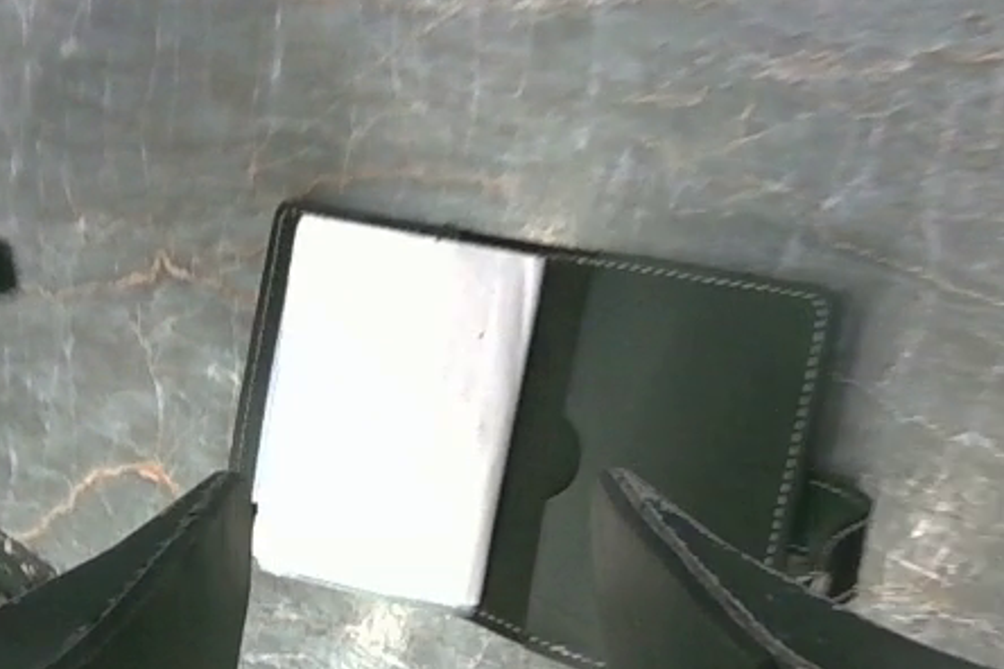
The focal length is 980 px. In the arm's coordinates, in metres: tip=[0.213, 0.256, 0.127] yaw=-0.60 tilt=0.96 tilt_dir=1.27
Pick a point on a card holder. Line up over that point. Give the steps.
Card holder: at (670, 374)
Spot straight below the gripper: (595, 449)
Error right in the image ≈ 0.022 m
Error up in the image ≈ 0.020 m
Image right, in the arm's axes = (cos(yaw), sin(yaw)) = (cos(-0.60), sin(-0.60)) = (0.825, -0.565)
Image up, in the arm's axes = (-sin(yaw), cos(yaw)) = (0.565, 0.825)
Move = error right * image right + error up * image up = 0.022 * (0.825, -0.565) + 0.020 * (0.565, 0.825) = (0.029, 0.004) m
Goal = tip + move = (0.213, 0.256) + (0.029, 0.004) = (0.242, 0.260) m
Distance to move = sqrt(0.029^2 + 0.004^2) = 0.029 m
Already lined up (within 0.02 m)? 0.029 >= 0.02, so no
